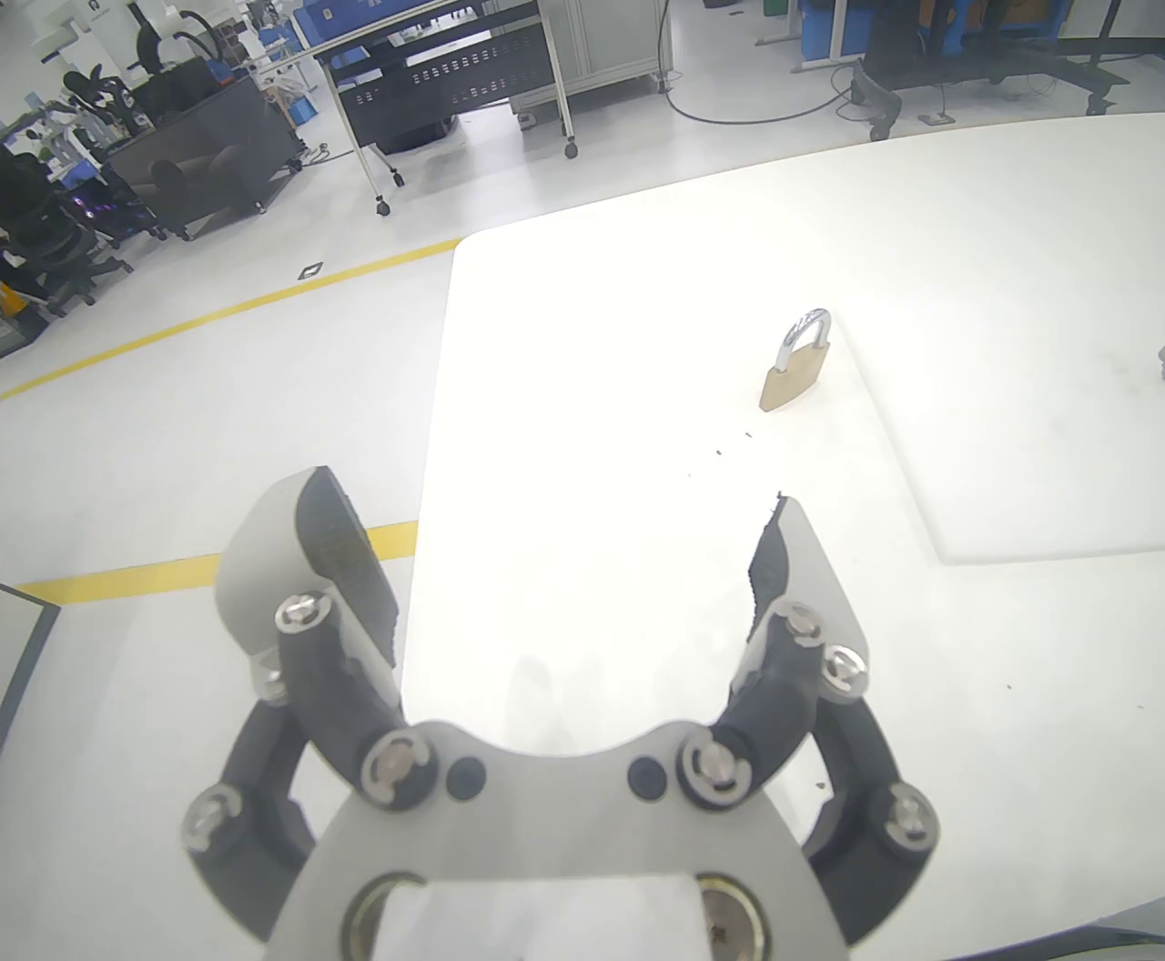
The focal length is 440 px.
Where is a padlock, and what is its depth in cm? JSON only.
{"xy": [795, 371], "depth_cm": 26.7}
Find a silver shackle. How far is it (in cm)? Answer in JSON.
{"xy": [819, 315], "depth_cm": 24.7}
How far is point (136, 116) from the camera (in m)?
3.12
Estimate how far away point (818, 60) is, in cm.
230.6
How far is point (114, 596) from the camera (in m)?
1.36
